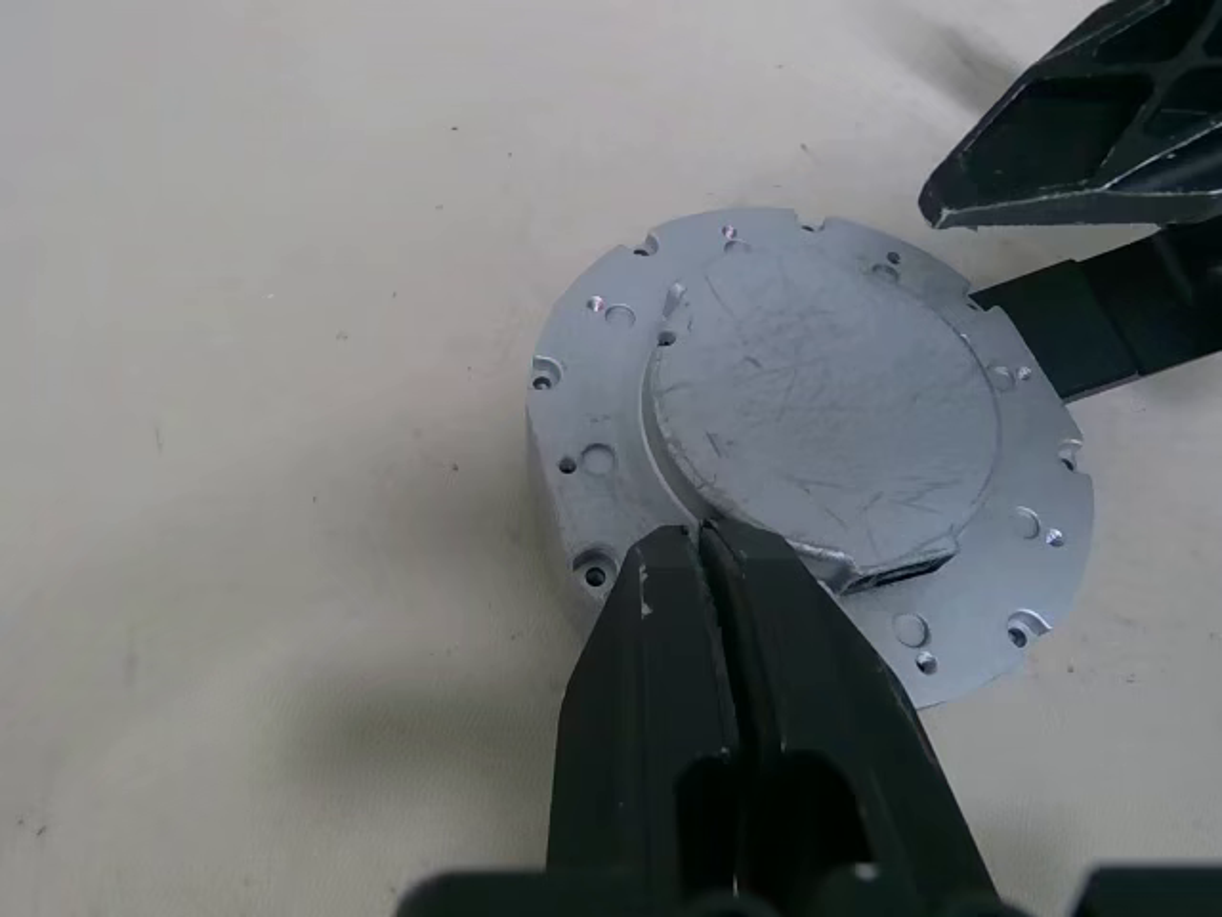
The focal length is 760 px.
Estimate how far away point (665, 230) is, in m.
0.140
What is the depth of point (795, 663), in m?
0.067
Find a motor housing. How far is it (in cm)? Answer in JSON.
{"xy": [812, 449], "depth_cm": 11.3}
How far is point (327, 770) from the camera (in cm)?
11.7
